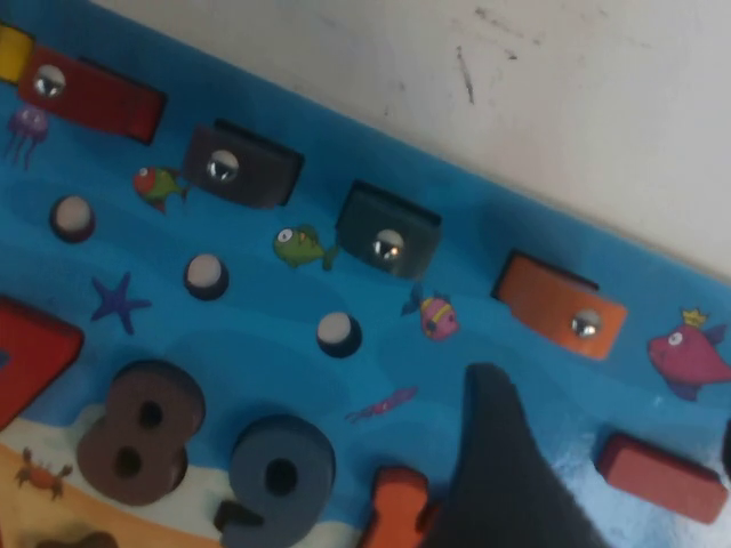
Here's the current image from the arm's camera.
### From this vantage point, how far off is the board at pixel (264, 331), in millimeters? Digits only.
193

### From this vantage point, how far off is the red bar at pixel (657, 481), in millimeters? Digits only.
191

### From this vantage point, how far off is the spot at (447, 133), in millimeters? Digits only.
186

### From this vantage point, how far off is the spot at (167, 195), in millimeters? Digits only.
188

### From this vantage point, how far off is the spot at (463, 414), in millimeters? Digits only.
191

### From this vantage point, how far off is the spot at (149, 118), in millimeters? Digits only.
183

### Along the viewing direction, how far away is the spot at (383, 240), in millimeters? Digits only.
154

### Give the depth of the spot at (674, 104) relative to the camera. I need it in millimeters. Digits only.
181

